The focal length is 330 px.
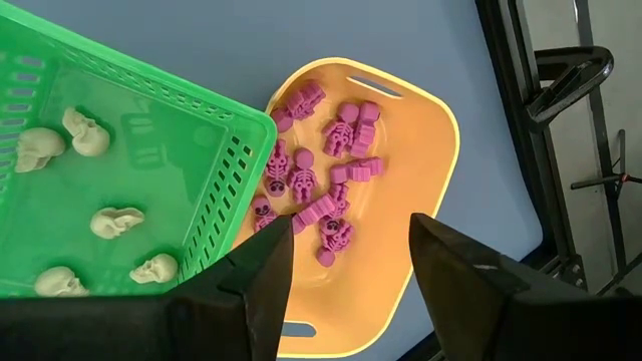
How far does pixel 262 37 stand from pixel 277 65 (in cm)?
1.7

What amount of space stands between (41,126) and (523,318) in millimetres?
203

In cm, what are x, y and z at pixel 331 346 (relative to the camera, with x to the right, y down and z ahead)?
(0.7, 9.6, 19.0)

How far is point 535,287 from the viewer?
0.201 ft

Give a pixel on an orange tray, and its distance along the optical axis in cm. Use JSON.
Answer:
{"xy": [401, 201], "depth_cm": 20.4}

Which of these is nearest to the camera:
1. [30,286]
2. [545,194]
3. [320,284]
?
[30,286]

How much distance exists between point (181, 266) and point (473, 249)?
169mm

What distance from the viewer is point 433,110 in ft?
0.560

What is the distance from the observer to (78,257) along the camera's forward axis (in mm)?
179

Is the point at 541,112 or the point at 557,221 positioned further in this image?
the point at 557,221

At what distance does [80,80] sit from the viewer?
0.522 feet

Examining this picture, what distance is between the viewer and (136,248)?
0.188 metres

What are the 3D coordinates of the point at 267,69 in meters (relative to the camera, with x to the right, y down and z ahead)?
(-0.030, -0.064, 0.188)

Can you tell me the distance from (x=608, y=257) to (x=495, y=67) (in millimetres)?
2206

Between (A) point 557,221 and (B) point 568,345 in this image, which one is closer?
(B) point 568,345

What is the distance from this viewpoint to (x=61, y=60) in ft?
0.494

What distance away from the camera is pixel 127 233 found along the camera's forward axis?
0.605 feet

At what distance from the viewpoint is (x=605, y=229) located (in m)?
1.712
